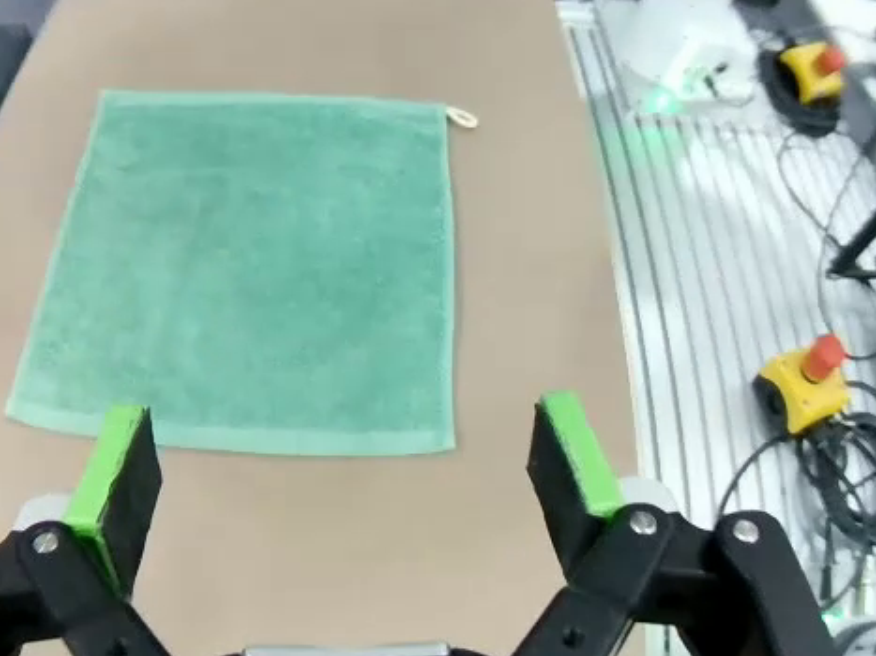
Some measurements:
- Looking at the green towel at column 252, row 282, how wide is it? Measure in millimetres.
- 335 mm
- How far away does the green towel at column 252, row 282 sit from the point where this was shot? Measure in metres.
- 0.538 m
